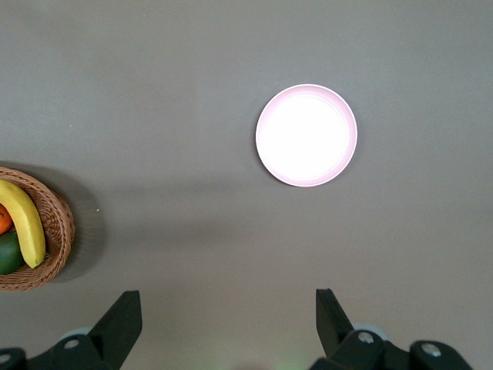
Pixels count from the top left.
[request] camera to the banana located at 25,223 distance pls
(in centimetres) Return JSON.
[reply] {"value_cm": 57.1}
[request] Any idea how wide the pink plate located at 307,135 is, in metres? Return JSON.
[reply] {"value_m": 0.199}
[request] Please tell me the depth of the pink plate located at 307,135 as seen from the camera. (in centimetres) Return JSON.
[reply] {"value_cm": 59.0}
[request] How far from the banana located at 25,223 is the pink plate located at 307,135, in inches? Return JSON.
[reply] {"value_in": 22.7}
